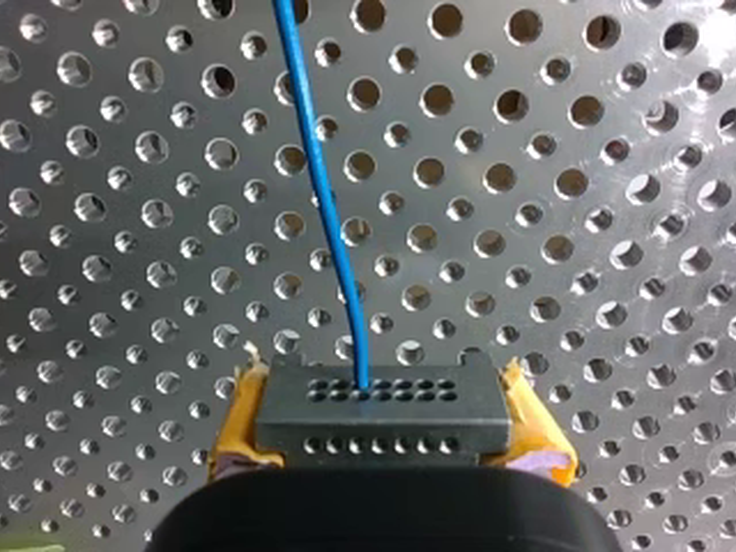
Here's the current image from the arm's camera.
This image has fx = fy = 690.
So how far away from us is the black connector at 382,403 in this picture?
11.3 centimeters
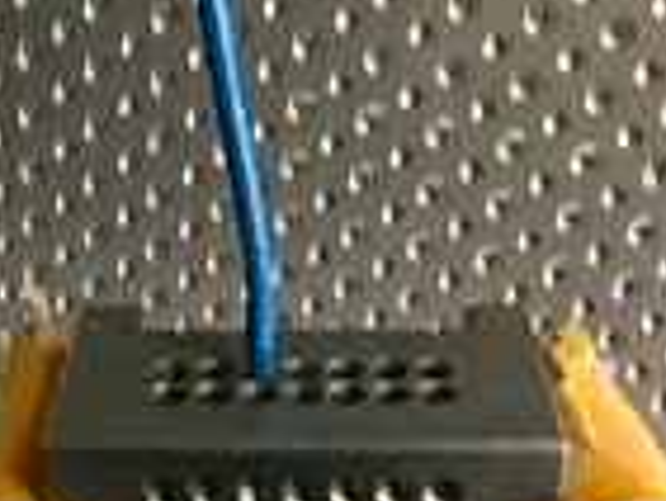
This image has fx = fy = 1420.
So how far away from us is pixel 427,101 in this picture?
39.2 centimeters
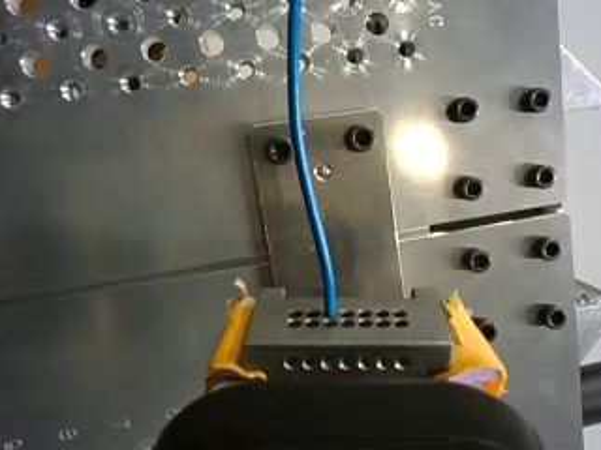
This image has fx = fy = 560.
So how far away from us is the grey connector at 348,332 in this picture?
11.2 centimeters
